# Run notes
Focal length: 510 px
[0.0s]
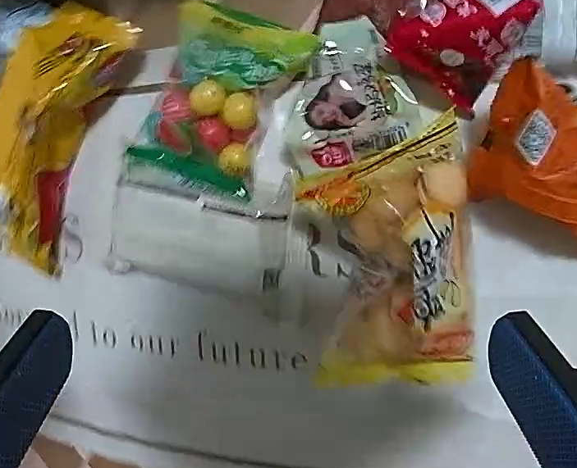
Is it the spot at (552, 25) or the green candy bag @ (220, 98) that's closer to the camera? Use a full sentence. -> Between the spot at (552, 25) and the green candy bag @ (220, 98), the one closer to the camera is the spot at (552, 25).
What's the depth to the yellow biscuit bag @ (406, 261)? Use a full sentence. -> Judging by eye, the yellow biscuit bag @ (406, 261) is 0.205 m from the camera.
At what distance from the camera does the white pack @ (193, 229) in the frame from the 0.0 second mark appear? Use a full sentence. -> In camera coordinates, the white pack @ (193, 229) in the frame from the 0.0 second mark has a depth of 0.262 m.
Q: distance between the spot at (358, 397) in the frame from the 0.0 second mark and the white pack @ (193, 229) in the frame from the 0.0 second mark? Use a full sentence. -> A string stretched from the spot at (358, 397) in the frame from the 0.0 second mark to the white pack @ (193, 229) in the frame from the 0.0 second mark would measure 0.126 m.
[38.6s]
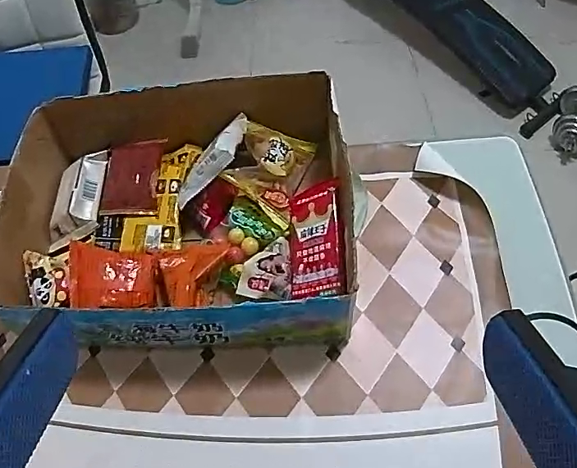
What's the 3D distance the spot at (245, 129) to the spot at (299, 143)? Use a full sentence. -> The straight-line distance between the spot at (245, 129) and the spot at (299, 143) is 0.064 m.
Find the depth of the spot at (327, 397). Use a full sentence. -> The distance between the lens and the spot at (327, 397) is 0.449 m.
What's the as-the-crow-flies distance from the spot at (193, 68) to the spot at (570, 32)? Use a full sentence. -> The real-world distance between the spot at (193, 68) and the spot at (570, 32) is approximately 1.567 m.
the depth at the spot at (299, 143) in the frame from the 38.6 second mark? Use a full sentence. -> The camera depth at the spot at (299, 143) in the frame from the 38.6 second mark is 0.565 m.
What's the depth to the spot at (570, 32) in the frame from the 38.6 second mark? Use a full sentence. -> Looking through the camera, the spot at (570, 32) in the frame from the 38.6 second mark is about 1.776 m away.
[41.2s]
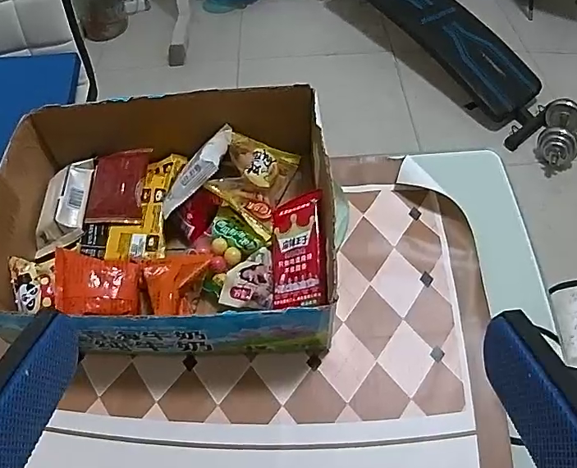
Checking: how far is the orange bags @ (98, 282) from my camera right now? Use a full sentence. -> The orange bags @ (98, 282) lie at roughly 0.462 m from the camera.
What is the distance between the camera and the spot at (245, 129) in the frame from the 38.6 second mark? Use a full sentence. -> The spot at (245, 129) in the frame from the 38.6 second mark appears at a camera distance of 0.541 m.
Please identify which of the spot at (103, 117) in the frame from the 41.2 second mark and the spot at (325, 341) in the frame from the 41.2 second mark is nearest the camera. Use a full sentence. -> Of the spot at (103, 117) in the frame from the 41.2 second mark and the spot at (325, 341) in the frame from the 41.2 second mark, the lower depth value goes to the spot at (325, 341) in the frame from the 41.2 second mark.
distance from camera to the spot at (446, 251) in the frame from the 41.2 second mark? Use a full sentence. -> The distance from the camera to the spot at (446, 251) in the frame from the 41.2 second mark comes out to 0.532 m.
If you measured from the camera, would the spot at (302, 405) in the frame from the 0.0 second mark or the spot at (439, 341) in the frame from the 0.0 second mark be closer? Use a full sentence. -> Between the spot at (439, 341) in the frame from the 0.0 second mark and the spot at (302, 405) in the frame from the 0.0 second mark, the nearer to the camera turns out to be the spot at (439, 341) in the frame from the 0.0 second mark.
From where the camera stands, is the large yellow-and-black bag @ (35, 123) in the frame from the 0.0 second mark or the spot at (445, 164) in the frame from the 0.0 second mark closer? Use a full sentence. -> Of the large yellow-and-black bag @ (35, 123) in the frame from the 0.0 second mark and the spot at (445, 164) in the frame from the 0.0 second mark, the lower depth value goes to the spot at (445, 164) in the frame from the 0.0 second mark.
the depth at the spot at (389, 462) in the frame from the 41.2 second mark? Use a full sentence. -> The distance between the lens and the spot at (389, 462) in the frame from the 41.2 second mark is 0.421 m.
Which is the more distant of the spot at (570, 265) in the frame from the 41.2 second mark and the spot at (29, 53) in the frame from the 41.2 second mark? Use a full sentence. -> Comparing how far the spot at (570, 265) in the frame from the 41.2 second mark and the spot at (29, 53) in the frame from the 41.2 second mark are from the camera, the farther is the spot at (570, 265) in the frame from the 41.2 second mark.
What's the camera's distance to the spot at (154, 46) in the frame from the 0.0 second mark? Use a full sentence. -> The spot at (154, 46) in the frame from the 0.0 second mark has a depth from the camera of 0.261 m.
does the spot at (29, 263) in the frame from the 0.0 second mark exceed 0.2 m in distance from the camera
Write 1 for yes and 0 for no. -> 1
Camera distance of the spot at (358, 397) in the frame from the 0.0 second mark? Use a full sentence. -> The distance from the camera to the spot at (358, 397) in the frame from the 0.0 second mark comes out to 0.265 m.
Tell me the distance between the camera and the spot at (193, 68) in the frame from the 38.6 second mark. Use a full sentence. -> The spot at (193, 68) in the frame from the 38.6 second mark sits 1.794 m from the camera.
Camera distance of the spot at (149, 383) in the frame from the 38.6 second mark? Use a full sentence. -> Along the camera's viewing axis, the spot at (149, 383) in the frame from the 38.6 second mark is 0.464 m out.
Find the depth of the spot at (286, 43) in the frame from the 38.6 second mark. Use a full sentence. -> Seen from the camera, the spot at (286, 43) in the frame from the 38.6 second mark lies at a depth of 1.828 m.
